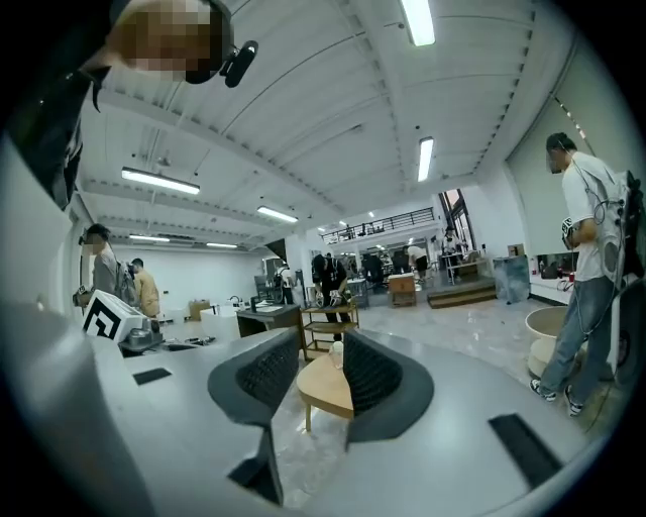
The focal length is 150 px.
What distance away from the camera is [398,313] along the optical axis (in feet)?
9.602

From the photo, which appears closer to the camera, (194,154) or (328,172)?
(194,154)

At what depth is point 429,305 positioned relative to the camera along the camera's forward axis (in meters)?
2.903

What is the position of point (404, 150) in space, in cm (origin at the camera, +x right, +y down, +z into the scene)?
(132.8, -169.5, 203.0)

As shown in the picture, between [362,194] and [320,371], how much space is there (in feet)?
11.770

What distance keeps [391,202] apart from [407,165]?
50.51 inches

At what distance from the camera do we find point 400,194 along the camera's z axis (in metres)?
3.474

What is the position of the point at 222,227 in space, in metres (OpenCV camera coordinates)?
(-3.008, -0.810, 4.053)

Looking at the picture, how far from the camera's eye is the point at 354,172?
260.9 centimetres

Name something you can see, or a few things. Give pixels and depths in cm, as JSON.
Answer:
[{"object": "table", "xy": [325, 390], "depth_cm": 69.2}]

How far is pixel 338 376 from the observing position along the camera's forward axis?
81.5cm

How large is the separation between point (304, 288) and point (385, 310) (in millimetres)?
2424

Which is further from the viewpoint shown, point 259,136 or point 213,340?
point 213,340

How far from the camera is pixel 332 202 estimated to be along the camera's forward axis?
373.9 cm

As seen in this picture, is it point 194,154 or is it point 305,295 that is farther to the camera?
point 305,295

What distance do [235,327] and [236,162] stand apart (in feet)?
8.819

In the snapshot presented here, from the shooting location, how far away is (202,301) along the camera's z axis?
14.040ft

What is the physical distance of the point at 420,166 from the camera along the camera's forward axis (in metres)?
1.951
